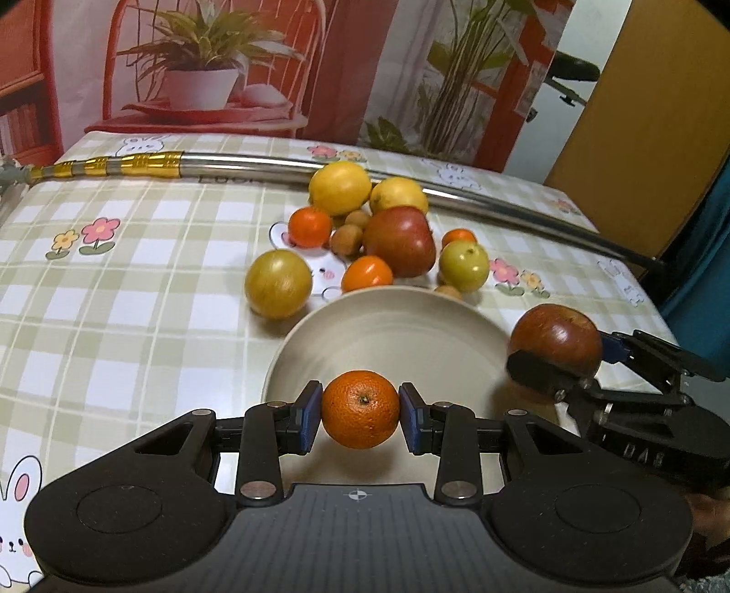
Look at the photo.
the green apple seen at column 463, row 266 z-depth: 28 centimetres
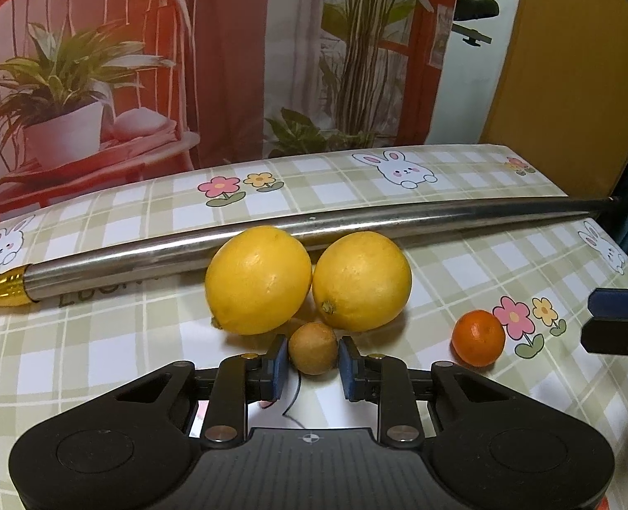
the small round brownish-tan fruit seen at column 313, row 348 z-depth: 15 centimetres
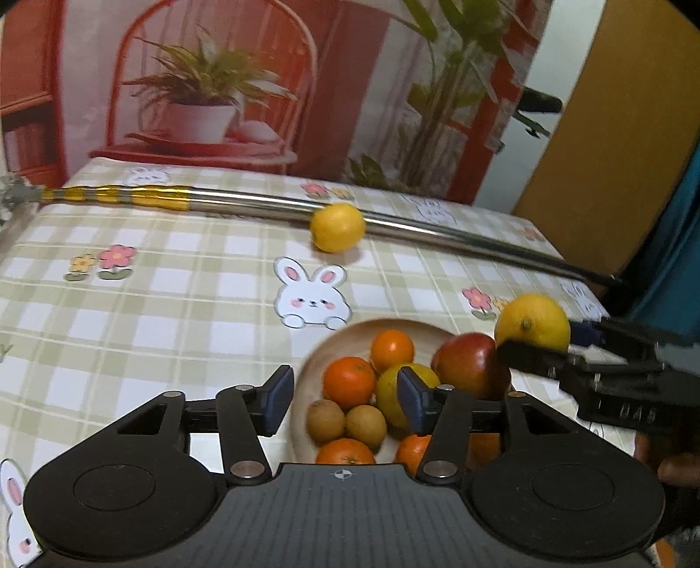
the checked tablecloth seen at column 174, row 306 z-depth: 26 centimetres
